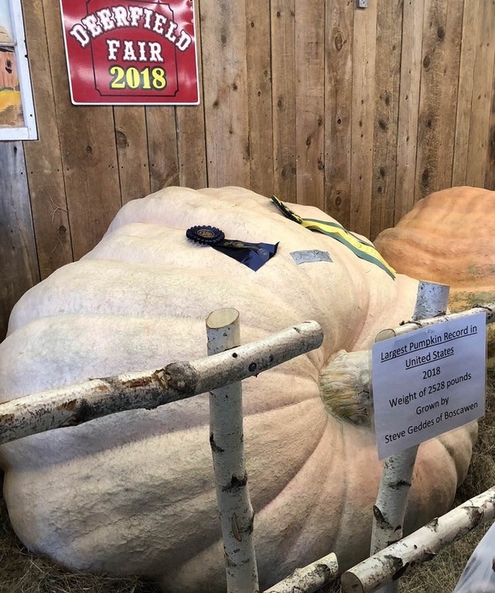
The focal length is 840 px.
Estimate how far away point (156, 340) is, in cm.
206.2
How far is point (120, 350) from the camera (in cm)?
206.3
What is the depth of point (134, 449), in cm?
202.0
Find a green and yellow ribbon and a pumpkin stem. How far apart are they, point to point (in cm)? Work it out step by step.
Green and yellow ribbon: at (339, 236), depth ≈ 262.2 cm
Pumpkin stem: at (348, 387), depth ≈ 215.6 cm
Difference across the image ≈ 42.1 cm
Depth difference = 262.2 - 215.6 = 46.6 cm
Total distance = sqrt(difference across the image^2 + depth difference^2) = sqrt(42.1^2 + 46.6^2) = 62.8 cm
